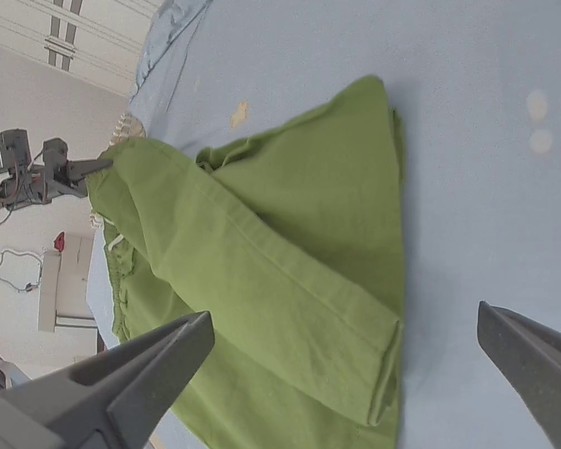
The distance from the camera to pixel (96, 9) comes out to 125.8 cm.
distance from pixel (290, 292) to pixel (285, 230) is roughly 4.7 cm
Between pixel (526, 178) and pixel (285, 230), the one more in the foreground is pixel (526, 178).
Pixel (540, 300) has a depth from the camera of 8.7 cm.
The depth of pixel (290, 292) is 15.8 cm.
Measured point to point, pixel (526, 178) and pixel (547, 230) are 2.5 cm apart.
Looking at pixel (394, 105) and pixel (547, 230), what sits nearer the lens is pixel (547, 230).
In the real scene, pixel (394, 105) and pixel (96, 9) are separated by 195.0 cm, point to point.
